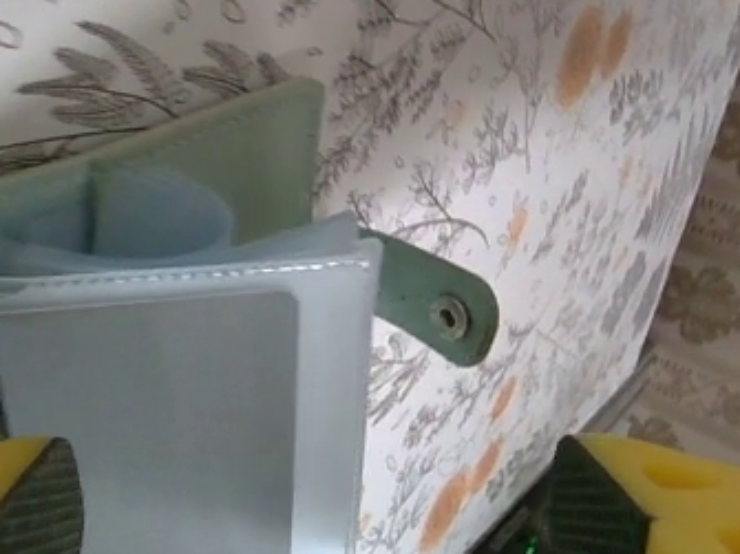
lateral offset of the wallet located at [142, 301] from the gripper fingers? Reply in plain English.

The sideways correction needed to align the end effector with the wallet located at [142, 301] is 22 millimetres left.

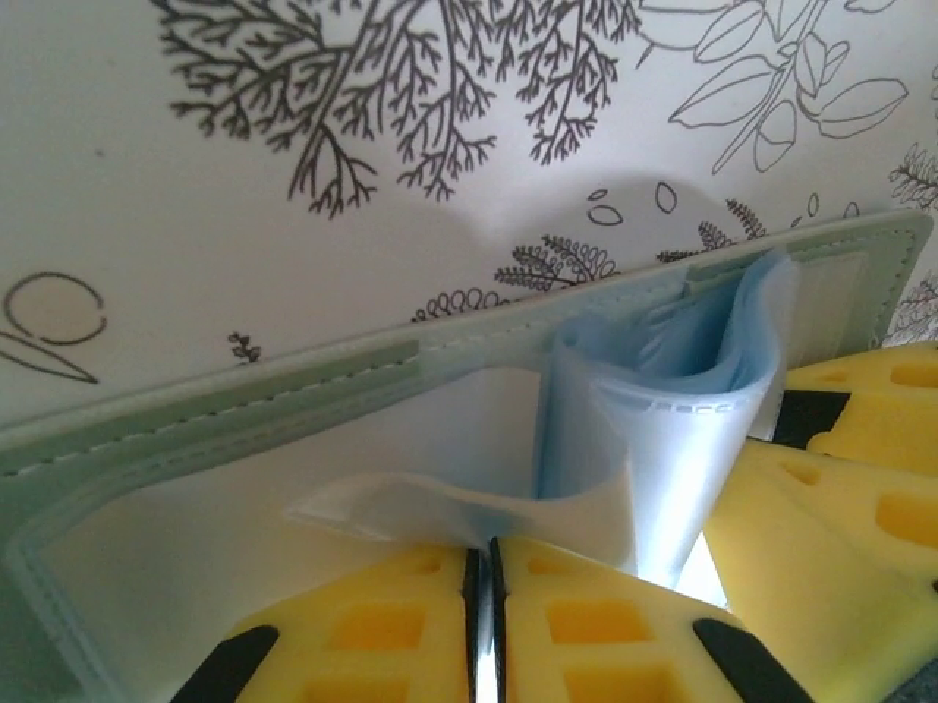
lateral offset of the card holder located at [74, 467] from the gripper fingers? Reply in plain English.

The sideways correction needed to align the end effector with the card holder located at [74, 467] is 43 millimetres left.

